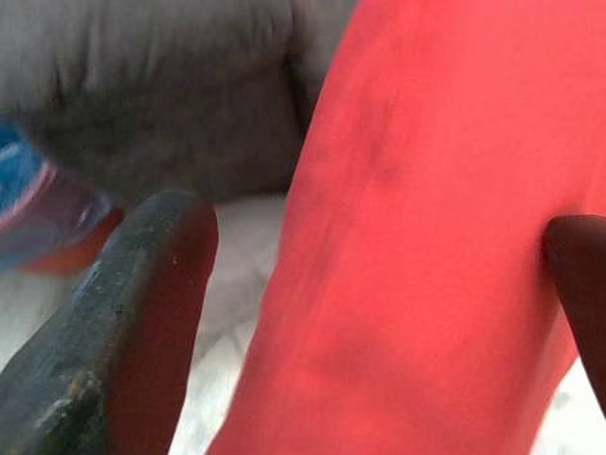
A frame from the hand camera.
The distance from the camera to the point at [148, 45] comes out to 34.4 centimeters.
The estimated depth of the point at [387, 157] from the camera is 9.9 centimeters.
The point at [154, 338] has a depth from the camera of 7.1 centimeters.
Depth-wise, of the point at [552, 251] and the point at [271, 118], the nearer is the point at [552, 251].
